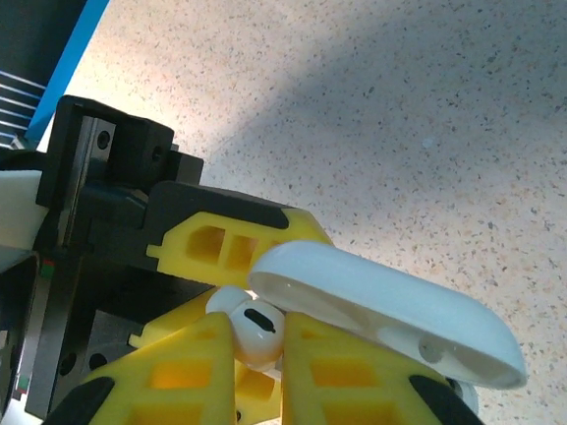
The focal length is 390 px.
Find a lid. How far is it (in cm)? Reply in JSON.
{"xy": [427, 322], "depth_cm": 7.5}
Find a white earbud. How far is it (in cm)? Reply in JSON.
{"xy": [257, 322], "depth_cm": 8.7}
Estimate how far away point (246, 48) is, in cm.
38.7
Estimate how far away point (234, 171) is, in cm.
37.7
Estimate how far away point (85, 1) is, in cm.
56.9
